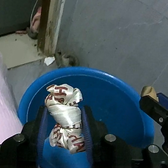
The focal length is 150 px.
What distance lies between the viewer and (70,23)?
2.818 feet

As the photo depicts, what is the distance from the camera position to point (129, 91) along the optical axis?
346mm

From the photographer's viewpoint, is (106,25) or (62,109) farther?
(106,25)

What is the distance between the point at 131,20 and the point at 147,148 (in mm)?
615

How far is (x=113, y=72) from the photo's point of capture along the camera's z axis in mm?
766

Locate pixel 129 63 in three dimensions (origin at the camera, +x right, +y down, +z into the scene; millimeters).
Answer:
(217, -94, 669)

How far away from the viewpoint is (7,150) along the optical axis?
0.062 meters

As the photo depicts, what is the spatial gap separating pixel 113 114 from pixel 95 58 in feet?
1.594

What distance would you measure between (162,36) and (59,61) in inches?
25.42

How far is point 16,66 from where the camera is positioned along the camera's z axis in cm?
84.8

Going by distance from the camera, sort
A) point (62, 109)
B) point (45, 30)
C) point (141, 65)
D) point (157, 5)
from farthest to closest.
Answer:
point (45, 30), point (141, 65), point (157, 5), point (62, 109)

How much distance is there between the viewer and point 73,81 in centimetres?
35.9

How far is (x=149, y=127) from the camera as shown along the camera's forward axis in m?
0.278

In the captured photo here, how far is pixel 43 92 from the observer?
30.7cm

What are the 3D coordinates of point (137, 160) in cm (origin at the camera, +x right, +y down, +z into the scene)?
(3.0, 4.1, 6.9)

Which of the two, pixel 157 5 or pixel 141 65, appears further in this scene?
pixel 141 65

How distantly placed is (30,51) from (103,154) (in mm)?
1013

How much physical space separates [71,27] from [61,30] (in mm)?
65

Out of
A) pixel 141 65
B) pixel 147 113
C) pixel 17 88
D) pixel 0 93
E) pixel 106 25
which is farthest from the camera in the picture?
pixel 17 88

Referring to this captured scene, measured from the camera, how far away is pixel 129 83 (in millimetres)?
710

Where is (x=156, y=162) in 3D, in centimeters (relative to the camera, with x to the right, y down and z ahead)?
(3.8, 4.0, 6.0)

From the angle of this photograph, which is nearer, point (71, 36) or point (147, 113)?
point (147, 113)

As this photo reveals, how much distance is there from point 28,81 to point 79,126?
75.9 centimetres
